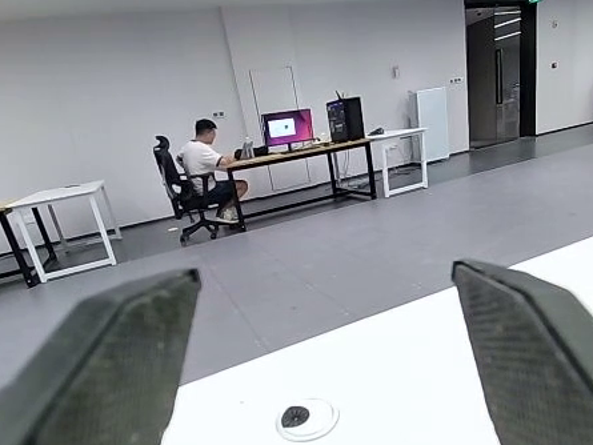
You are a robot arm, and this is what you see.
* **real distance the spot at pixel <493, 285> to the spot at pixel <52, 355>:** 7.7 centimeters
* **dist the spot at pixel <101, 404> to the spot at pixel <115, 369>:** 0.6 centimeters
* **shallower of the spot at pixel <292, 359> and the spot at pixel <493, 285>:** the spot at pixel <493, 285>
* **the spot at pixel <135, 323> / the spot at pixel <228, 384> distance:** 40.6 centimeters
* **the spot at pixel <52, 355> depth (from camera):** 6.2 centimeters
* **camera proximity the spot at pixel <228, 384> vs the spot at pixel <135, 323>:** the spot at pixel <135, 323>
